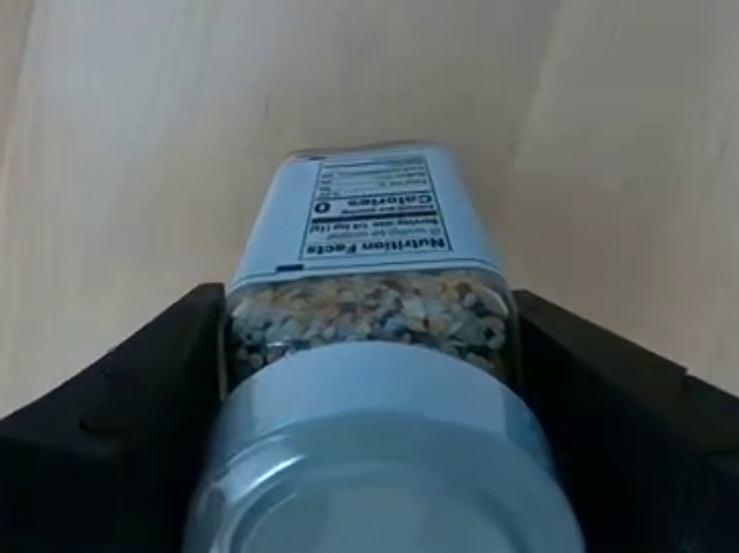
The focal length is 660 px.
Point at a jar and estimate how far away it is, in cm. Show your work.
Pixel: (371, 265)
Edges: (239, 266), (500, 262)
Apparent span = sqrt((500 - 239)^2 + (266 - 262)^2) = 261 px
Physical span ≈ 3.7 cm
Distance = focal length * physical span / apparent span = 660 * 3.7 / 261 = 9.4 cm
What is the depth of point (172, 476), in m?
0.076
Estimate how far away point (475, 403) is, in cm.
6.7
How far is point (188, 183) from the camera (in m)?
0.182
